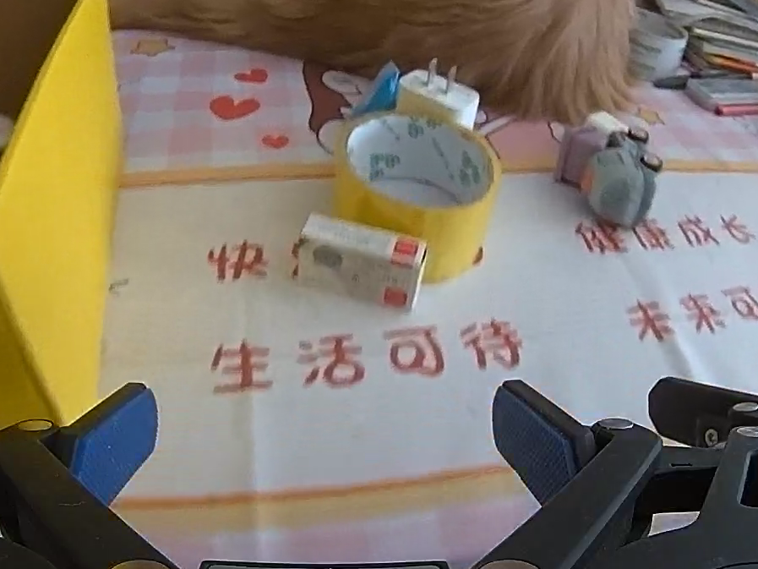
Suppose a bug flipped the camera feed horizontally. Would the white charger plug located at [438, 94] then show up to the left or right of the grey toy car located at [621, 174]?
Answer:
Right
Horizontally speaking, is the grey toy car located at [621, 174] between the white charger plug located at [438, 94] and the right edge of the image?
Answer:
Yes
